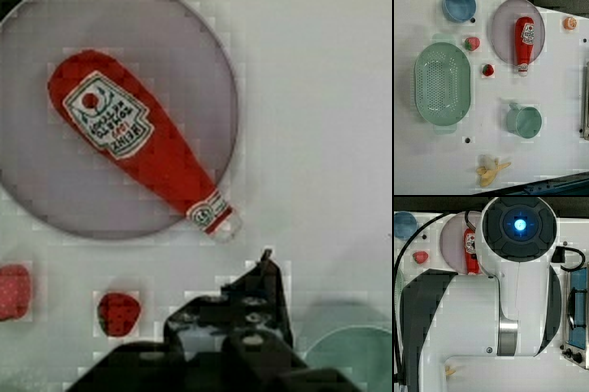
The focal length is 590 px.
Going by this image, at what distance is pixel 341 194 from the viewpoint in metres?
0.563

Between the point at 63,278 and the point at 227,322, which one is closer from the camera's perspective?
the point at 227,322

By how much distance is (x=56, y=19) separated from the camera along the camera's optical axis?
540 millimetres

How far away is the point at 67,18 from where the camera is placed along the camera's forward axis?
538 millimetres

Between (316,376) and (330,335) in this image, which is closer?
(316,376)

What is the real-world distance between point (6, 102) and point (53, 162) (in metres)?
0.069

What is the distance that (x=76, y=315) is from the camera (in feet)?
1.887

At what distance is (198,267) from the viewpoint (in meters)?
0.575

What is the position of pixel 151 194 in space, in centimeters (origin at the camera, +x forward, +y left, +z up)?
(56.8, 4.3, 0.1)

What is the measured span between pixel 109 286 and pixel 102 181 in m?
0.100

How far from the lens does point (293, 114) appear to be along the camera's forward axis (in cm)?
56.1

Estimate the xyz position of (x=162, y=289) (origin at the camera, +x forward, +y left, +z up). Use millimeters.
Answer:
(575, 32, -91)

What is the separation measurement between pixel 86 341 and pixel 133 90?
9.51 inches

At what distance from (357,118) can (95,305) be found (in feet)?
1.012

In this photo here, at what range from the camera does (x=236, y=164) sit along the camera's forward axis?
565 mm

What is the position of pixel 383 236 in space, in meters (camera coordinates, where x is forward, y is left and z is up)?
(0.560, -0.182, -0.040)

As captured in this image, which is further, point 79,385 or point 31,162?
point 31,162

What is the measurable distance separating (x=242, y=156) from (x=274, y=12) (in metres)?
0.143

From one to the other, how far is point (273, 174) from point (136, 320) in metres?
0.190

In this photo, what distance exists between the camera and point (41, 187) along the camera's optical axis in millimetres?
569

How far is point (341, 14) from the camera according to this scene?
555mm
